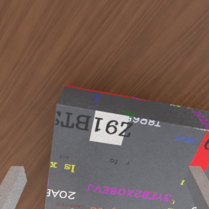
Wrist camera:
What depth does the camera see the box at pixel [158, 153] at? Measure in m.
0.170 m
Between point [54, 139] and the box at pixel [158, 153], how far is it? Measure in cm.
8.6 cm
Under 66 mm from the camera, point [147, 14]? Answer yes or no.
no
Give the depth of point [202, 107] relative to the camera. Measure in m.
0.197 m
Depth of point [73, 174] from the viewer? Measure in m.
0.179 m
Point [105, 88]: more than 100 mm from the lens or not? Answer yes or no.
yes
